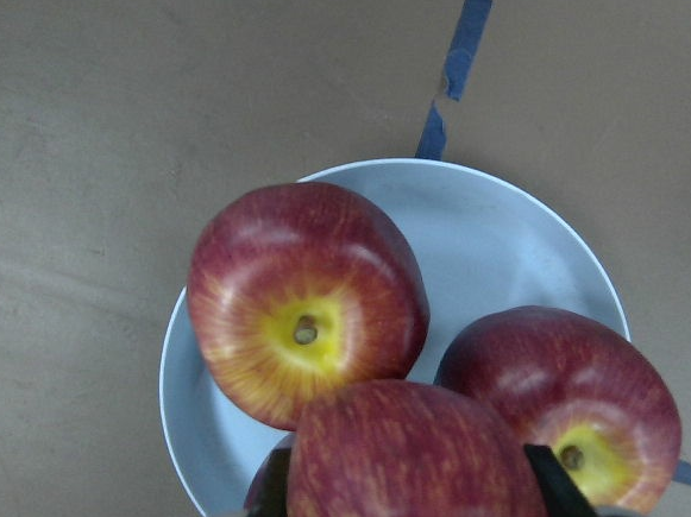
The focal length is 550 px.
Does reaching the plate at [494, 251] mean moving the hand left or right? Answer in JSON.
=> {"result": "right"}
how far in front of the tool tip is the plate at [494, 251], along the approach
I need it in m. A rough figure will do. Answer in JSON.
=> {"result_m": 0.06}
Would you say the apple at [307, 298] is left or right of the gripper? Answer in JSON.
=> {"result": "left"}
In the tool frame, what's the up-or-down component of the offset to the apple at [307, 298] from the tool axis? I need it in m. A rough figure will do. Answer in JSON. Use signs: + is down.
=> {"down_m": -0.05}
